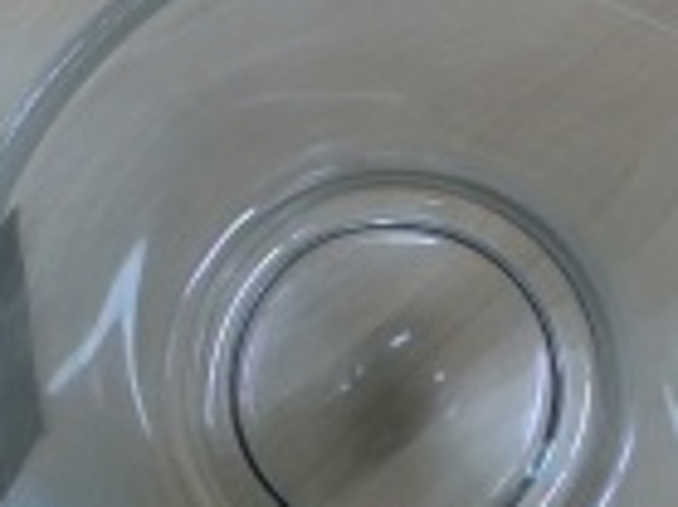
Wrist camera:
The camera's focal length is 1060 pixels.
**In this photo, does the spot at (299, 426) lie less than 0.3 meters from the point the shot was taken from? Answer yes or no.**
Yes

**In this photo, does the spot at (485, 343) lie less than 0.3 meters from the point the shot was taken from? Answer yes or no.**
Yes

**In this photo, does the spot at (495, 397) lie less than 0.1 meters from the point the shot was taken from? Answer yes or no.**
No

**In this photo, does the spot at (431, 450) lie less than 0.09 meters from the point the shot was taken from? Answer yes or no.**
No

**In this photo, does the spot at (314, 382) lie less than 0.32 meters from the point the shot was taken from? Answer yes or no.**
Yes

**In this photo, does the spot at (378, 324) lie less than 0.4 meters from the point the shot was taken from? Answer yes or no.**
Yes

